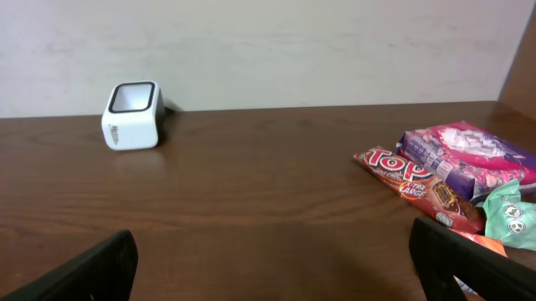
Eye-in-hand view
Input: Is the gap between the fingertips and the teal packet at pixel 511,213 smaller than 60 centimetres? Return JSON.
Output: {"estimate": true}
